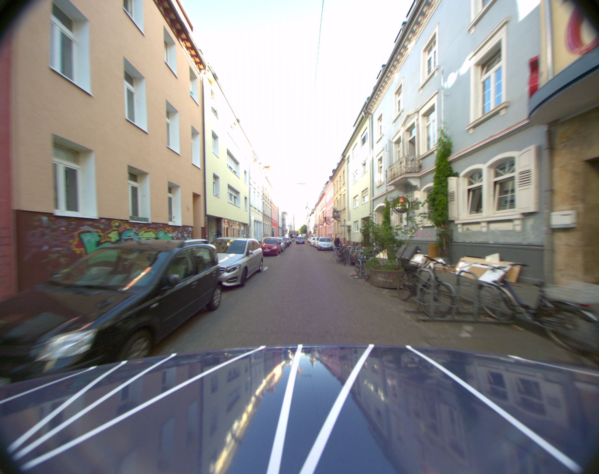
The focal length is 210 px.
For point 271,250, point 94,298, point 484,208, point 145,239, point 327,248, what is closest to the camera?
point 94,298

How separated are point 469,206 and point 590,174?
343cm

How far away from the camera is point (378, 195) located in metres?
16.4

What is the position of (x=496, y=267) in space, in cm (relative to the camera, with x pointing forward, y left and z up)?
(644, -598, -87)

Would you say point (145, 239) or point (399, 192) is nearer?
point (145, 239)

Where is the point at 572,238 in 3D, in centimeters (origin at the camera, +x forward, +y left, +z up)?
(472, -611, 2)

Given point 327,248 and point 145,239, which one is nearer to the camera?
point 145,239

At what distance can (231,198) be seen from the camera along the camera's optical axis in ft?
60.2

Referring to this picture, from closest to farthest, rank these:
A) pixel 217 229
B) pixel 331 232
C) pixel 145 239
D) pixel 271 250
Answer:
pixel 145 239
pixel 217 229
pixel 271 250
pixel 331 232

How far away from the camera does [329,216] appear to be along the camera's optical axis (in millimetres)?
44583

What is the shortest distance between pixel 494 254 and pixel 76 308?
31.5 feet

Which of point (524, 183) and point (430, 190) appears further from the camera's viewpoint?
point (430, 190)

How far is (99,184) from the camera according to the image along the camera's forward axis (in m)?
5.81

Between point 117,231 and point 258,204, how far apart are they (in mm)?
24145

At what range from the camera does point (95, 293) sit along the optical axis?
2.57 metres

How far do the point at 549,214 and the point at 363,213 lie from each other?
51.0 ft

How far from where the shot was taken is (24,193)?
4217mm

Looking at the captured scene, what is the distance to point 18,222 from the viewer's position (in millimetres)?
4139

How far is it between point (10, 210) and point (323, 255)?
15678mm

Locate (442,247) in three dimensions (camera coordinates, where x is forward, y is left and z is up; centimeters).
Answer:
(864, -582, -32)

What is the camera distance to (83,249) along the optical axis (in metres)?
5.37

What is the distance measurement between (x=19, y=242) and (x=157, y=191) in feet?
14.7

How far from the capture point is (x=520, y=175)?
18.8 feet
